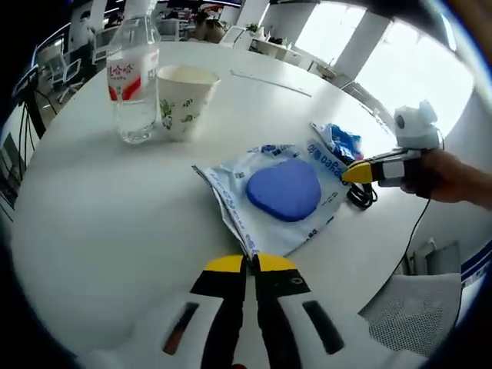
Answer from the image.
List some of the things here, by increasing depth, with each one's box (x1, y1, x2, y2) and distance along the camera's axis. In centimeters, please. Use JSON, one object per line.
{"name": "paper cup", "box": [157, 65, 220, 141], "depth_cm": 13.3}
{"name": "black coiled cable", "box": [347, 183, 378, 210], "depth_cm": 24.0}
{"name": "blue snack packet", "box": [311, 123, 364, 164], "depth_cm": 32.1}

